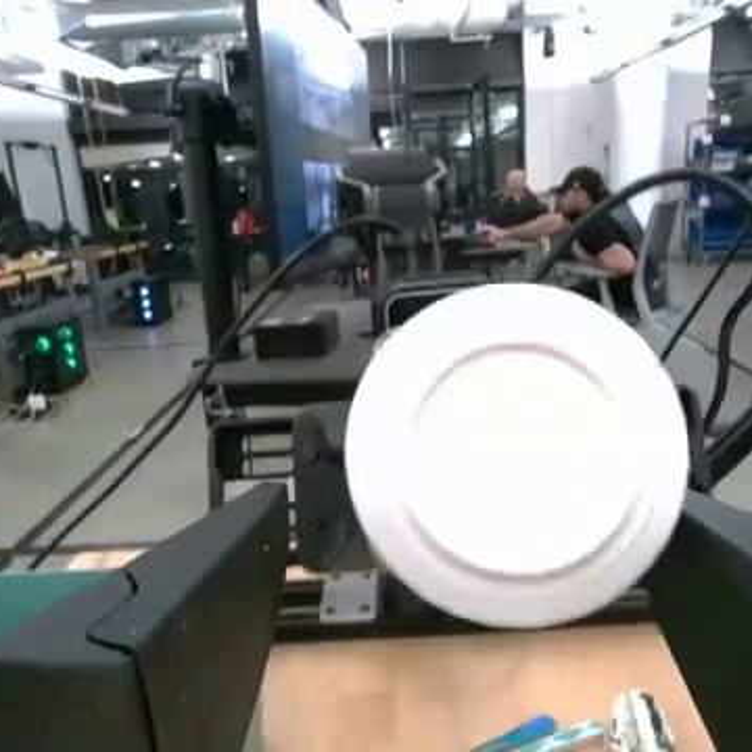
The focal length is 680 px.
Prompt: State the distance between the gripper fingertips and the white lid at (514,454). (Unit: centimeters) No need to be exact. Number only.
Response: 3

